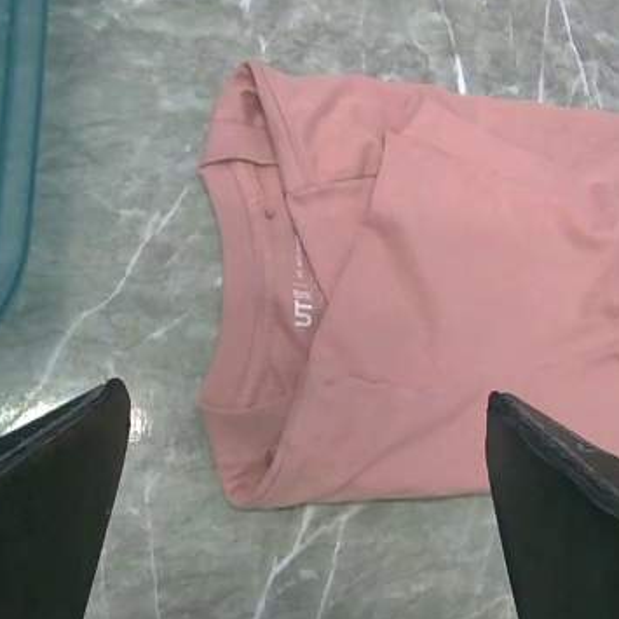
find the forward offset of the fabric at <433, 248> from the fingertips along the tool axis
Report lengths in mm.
Still 204 mm.
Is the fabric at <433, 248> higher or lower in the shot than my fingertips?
The fabric at <433, 248> is higher in the shot.
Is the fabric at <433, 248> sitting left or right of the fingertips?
Right, that's it.
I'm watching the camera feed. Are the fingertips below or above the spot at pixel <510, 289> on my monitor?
In the image, the fingertips are below the spot at pixel <510, 289>.
